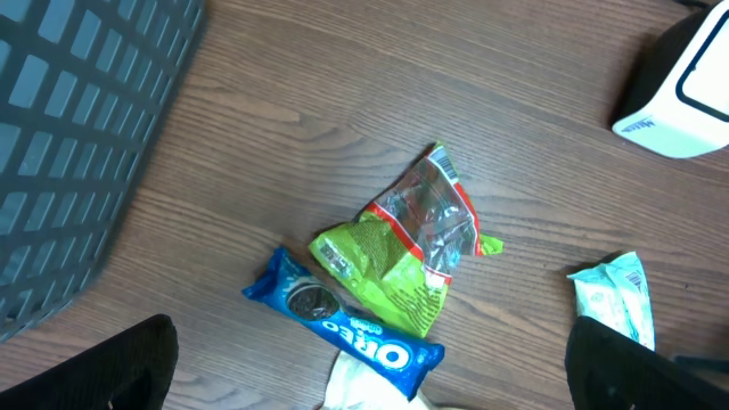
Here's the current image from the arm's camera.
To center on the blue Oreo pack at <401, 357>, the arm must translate right.
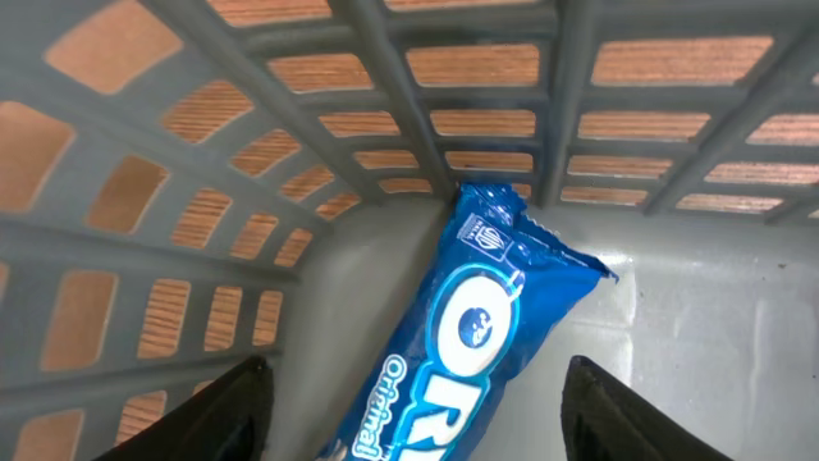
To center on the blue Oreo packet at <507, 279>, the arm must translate right.
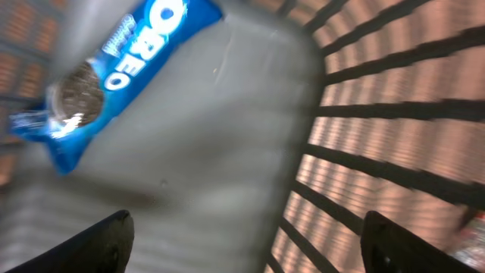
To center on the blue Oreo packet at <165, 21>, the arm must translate left.
